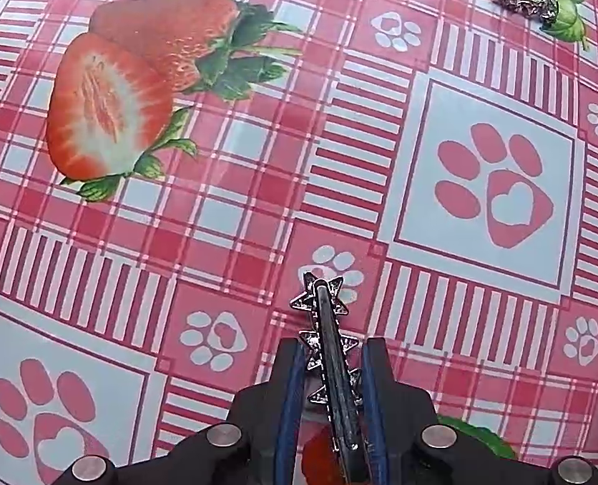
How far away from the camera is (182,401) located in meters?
0.126

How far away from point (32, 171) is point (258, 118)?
0.271 ft

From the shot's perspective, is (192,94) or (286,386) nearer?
(286,386)

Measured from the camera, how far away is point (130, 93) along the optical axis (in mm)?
140

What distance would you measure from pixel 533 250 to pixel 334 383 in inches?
3.34

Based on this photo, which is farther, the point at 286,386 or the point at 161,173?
the point at 161,173

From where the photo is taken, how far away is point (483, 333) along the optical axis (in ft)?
0.444

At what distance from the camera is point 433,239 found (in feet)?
0.456

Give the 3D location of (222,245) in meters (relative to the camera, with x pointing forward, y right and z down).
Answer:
(0.134, -0.024, 0.001)

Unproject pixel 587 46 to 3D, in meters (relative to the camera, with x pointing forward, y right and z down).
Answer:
(0.158, 0.132, -0.092)

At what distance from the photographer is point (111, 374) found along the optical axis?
0.126 m

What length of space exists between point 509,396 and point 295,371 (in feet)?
0.272

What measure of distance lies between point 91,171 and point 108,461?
0.326ft

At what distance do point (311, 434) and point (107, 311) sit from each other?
7.4cm

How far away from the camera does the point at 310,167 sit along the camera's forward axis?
0.140 meters

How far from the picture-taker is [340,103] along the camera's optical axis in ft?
0.472

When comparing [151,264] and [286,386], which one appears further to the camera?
[151,264]

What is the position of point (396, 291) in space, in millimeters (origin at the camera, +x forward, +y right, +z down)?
(136, 31, 15)

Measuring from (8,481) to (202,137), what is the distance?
14.3 cm

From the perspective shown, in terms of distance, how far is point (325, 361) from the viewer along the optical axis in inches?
4.90

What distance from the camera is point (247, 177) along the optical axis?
137 mm
